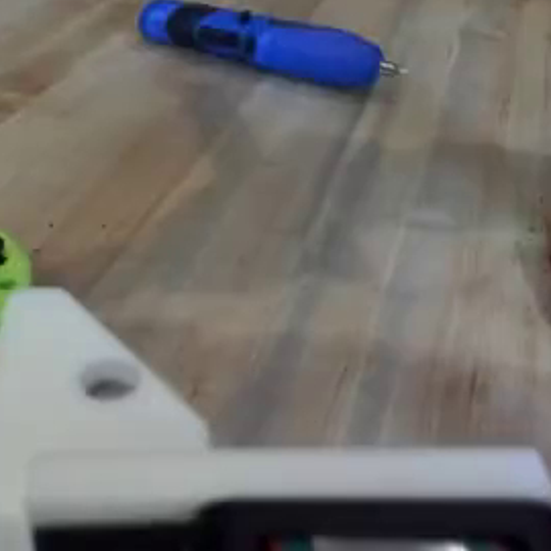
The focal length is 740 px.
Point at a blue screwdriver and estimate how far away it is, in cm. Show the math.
Position in the image: (323, 54)
Edge pixels: (139, 18), (403, 71)
Span in pixels = sqrt((403 - 139)^2 + (71 - 18)^2) = 269 px
True span ≈ 23.7 cm
Distance from the camera = focal length * true span / span in pixels = 740 * 23.7 / 269 = 65.2 cm
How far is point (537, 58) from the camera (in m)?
0.724
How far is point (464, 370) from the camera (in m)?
0.386
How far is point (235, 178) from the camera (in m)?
0.504
